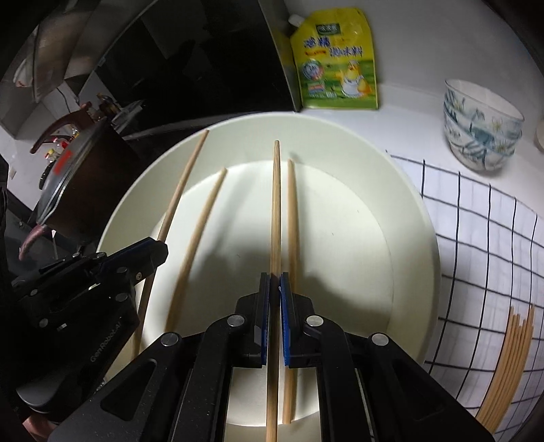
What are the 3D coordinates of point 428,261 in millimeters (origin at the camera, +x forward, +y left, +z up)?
(87, -82, -16)

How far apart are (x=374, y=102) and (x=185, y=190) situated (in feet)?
1.005

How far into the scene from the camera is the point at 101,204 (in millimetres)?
198

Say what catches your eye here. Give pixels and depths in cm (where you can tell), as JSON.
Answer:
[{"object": "bowl", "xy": [425, 245], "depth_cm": 9.2}, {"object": "white checked cloth", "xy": [483, 245]}, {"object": "loose chopstick", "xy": [291, 211], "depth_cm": 18.2}]

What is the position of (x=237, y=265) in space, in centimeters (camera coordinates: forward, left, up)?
(17.7, 3.1, -2.9)

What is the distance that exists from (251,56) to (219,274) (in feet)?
0.955

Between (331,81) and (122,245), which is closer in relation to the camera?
(122,245)

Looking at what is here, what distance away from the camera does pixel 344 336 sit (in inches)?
2.62

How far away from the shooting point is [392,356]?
5.3 centimetres

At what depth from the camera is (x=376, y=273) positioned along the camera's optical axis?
0.462ft

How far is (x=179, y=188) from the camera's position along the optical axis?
16.7 cm

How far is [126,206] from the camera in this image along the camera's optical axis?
193 millimetres

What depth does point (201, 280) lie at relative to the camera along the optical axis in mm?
179

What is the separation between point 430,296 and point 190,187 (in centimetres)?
25.7

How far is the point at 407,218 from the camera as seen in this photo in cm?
11.1

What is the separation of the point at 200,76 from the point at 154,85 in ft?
0.476

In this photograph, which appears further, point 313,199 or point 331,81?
point 331,81

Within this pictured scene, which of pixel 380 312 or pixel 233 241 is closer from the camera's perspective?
pixel 380 312
